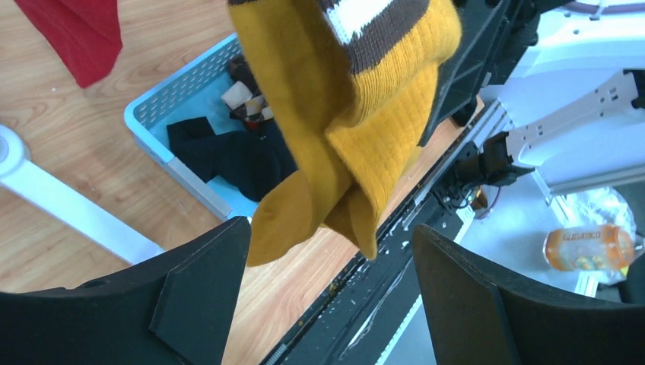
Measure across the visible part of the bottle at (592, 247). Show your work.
True span ≈ 9.7 cm
Edge pixels: (592, 226), (593, 270)
Span in the image = √((593 - 592)² + (270 - 226)²) = 44 px
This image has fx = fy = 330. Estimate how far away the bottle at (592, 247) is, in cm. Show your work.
Distance from the camera = focal length · true span / span in the image = 330 · 9.7 / 44 = 72.7 cm
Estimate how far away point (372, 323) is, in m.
0.497
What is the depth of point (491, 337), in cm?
7.3
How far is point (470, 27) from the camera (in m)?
0.165
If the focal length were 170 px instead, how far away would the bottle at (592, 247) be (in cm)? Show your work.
Distance from the camera = focal length · true span / span in the image = 170 · 9.7 / 44 = 37.5 cm
